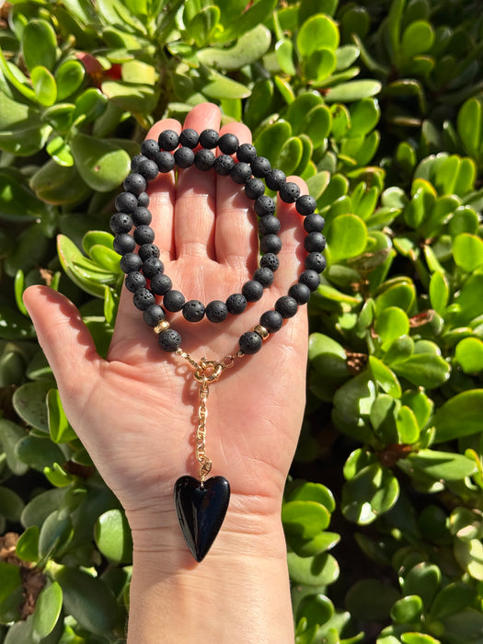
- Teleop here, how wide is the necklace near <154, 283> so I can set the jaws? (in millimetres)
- 102 mm
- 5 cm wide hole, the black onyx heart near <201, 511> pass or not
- yes
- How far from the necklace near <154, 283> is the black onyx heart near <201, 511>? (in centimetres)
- 12.5 cm
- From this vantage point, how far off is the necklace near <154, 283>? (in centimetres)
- 50.4 cm
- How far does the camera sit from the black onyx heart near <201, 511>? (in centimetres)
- 46.4 cm
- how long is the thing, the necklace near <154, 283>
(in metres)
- 0.234 m
